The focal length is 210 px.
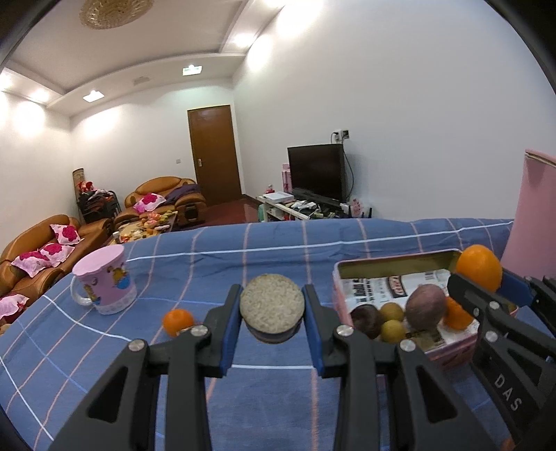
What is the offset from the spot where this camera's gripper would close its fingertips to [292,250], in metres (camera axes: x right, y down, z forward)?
(0.031, -0.015, 0.173)

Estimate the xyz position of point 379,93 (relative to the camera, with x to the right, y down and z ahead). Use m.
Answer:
(0.706, -0.945, 1.026)

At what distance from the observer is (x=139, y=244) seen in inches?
15.33

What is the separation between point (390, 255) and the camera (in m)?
0.274

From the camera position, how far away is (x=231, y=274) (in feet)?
1.006

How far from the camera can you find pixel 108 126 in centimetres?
285.3

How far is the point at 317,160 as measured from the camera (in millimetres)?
1646

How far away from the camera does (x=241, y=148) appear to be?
400.0 centimetres

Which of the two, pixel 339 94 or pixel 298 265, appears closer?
pixel 298 265

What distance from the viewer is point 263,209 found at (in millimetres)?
2490

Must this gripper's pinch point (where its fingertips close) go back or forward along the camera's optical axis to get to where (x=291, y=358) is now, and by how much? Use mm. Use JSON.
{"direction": "forward", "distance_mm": 49}

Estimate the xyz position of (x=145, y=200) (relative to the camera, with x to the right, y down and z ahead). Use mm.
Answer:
(-2058, -600, 3006)

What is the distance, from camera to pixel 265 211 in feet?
8.058

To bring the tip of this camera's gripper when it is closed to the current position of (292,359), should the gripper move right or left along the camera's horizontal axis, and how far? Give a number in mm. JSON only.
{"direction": "right", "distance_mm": 20}

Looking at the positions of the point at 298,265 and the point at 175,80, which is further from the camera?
the point at 175,80

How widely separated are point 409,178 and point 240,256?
121.9cm

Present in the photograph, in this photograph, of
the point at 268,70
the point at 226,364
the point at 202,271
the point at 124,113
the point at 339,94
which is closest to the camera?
the point at 226,364

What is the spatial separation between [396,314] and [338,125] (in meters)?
1.704

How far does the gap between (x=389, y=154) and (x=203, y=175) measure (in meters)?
3.650

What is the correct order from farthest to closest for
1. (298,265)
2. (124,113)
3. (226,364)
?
1. (124,113)
2. (298,265)
3. (226,364)

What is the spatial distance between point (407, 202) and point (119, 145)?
15.043 ft

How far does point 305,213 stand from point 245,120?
2657 millimetres

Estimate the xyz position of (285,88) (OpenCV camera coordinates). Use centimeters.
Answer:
(15.5, -170.1, 200.4)

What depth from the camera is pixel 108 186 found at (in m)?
3.201

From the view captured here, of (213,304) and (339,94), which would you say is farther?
(339,94)

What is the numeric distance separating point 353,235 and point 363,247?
24mm

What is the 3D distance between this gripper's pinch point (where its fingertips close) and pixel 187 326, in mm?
130
